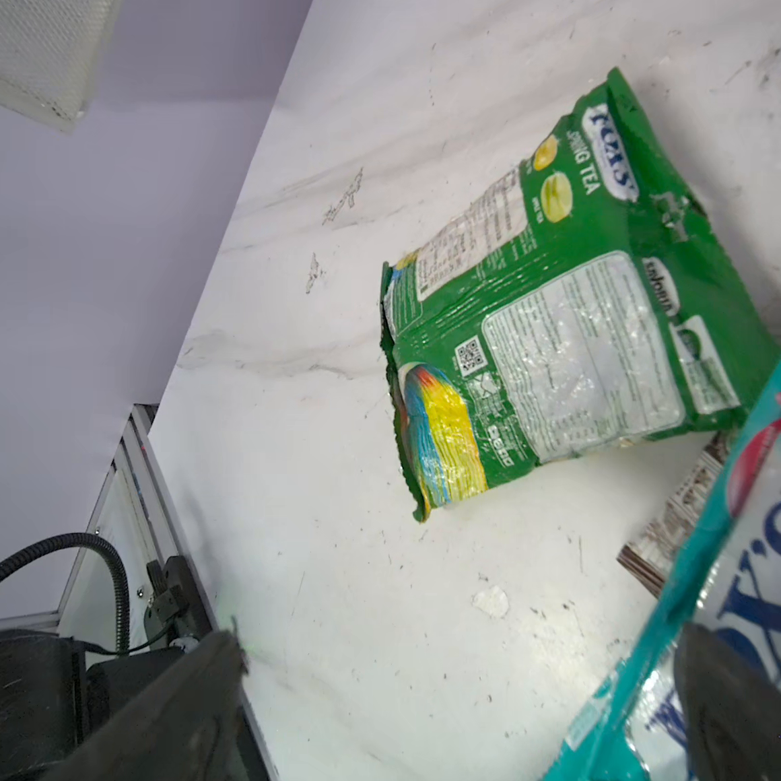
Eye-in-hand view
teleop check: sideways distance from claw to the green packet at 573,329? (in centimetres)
Right: 4.6 centimeters

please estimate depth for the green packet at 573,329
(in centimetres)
16.2 centimeters

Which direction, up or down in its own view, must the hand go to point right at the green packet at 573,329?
Up

